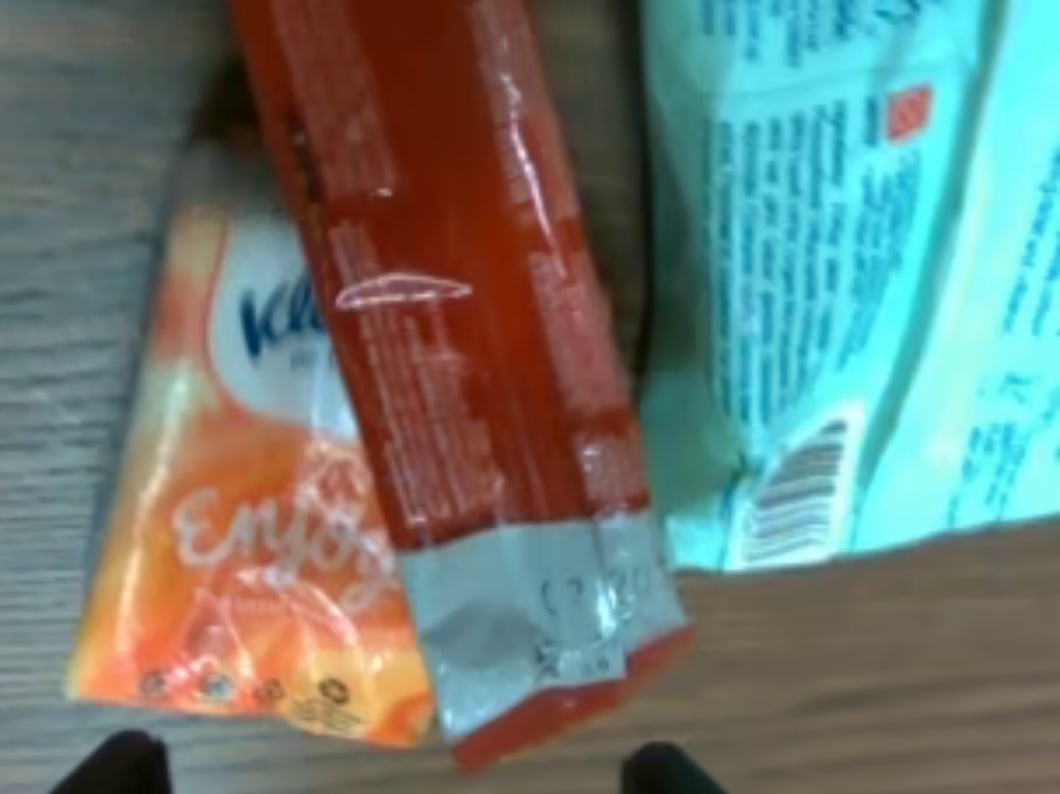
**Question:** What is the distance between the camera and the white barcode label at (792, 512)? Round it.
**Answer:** 0.15 m

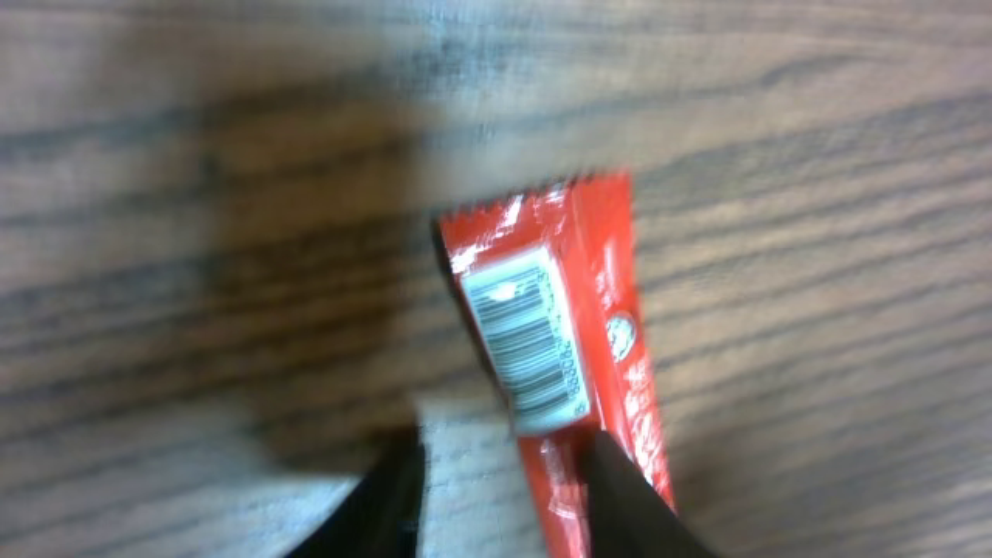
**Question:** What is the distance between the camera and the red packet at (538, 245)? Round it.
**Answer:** 0.09 m

